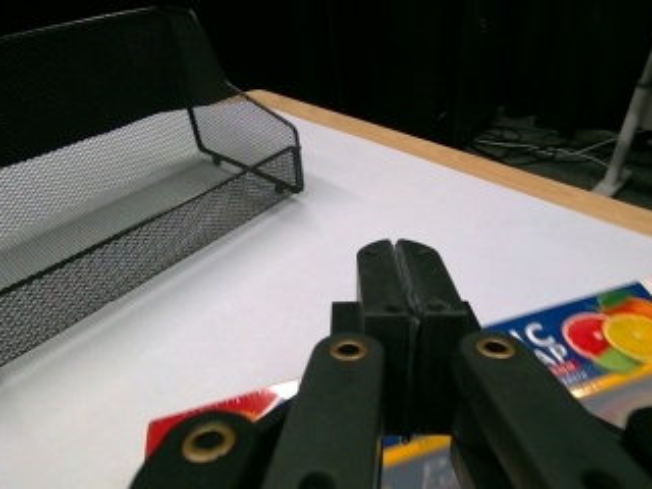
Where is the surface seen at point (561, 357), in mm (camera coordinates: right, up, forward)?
(112, -54, 203)

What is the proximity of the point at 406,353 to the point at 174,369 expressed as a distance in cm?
24.8

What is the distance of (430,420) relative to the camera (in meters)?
0.080

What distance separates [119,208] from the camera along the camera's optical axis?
0.452 metres

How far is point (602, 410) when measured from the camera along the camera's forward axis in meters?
0.203

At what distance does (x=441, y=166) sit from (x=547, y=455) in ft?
1.454

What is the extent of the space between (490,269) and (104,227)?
348 mm

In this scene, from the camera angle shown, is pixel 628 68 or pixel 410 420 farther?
pixel 628 68

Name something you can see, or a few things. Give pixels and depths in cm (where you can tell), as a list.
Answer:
- mesh basket [78,192]
- plastic wrap box [628,337]: 20.9 cm

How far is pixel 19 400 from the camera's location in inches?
11.17

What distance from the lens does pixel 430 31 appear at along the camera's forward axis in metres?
1.393

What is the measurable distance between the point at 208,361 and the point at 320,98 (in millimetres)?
1493

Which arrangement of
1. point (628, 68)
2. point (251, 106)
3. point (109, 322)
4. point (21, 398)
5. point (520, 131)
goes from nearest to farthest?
point (21, 398) < point (109, 322) < point (251, 106) < point (628, 68) < point (520, 131)

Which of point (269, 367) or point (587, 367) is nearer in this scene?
point (587, 367)

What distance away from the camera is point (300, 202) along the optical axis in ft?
1.417

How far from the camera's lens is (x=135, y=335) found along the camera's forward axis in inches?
12.47

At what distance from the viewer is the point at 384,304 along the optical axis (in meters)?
0.080

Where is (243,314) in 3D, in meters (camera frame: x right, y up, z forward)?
(-0.059, -0.051, 0.324)
